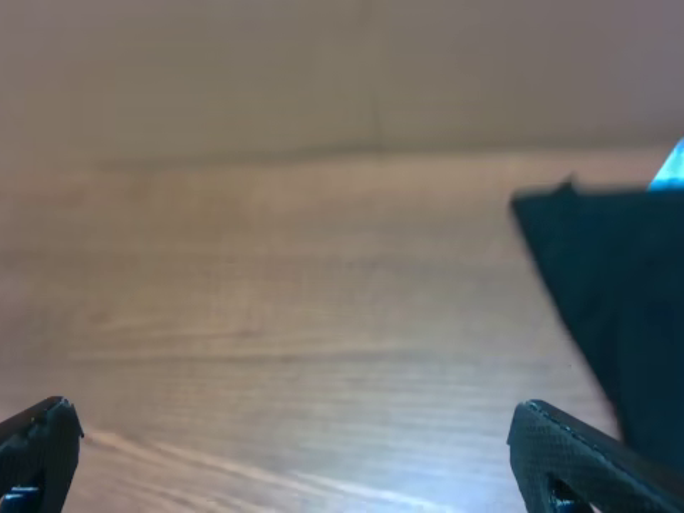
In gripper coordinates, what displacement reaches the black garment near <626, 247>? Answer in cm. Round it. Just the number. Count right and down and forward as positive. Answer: [29, 9, 30]
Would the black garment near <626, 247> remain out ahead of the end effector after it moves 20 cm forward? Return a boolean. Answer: true
